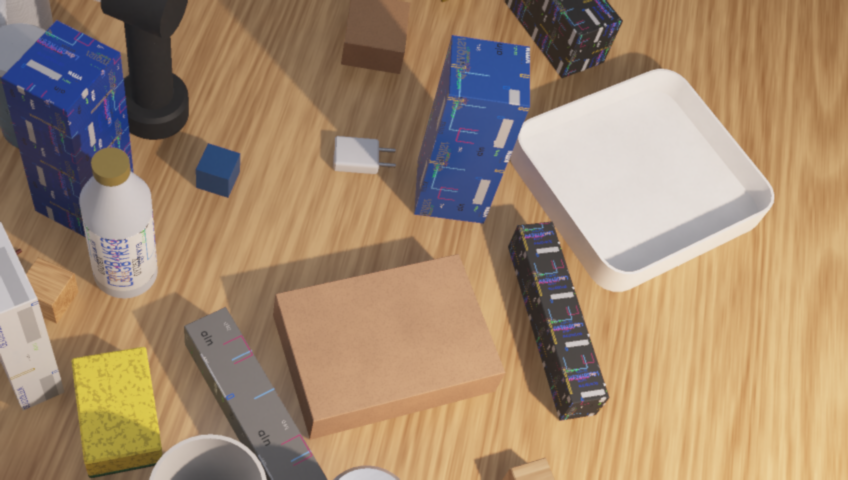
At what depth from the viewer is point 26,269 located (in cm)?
103.7

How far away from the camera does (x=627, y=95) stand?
49.46 inches

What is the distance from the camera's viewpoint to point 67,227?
106.4 cm

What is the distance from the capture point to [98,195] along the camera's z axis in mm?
914

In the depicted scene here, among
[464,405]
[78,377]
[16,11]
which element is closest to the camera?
[78,377]

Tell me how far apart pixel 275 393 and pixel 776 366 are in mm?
505

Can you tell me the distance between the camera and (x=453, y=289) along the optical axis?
104.7cm

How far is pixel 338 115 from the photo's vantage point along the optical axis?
1186 mm

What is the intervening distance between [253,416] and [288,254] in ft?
0.630

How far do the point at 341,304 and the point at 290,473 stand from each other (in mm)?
165

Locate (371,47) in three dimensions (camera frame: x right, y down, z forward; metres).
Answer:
(-0.056, -0.207, 1.193)

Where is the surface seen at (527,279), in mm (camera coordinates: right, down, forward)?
(101, 39, 1087)

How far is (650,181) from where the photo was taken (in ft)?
3.950

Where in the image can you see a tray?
[640,178]

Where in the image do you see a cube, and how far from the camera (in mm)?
(52, 288), 991 mm

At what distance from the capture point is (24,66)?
90.5cm

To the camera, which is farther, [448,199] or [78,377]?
[448,199]

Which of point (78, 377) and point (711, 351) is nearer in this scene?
point (78, 377)

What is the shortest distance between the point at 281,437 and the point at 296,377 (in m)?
0.065
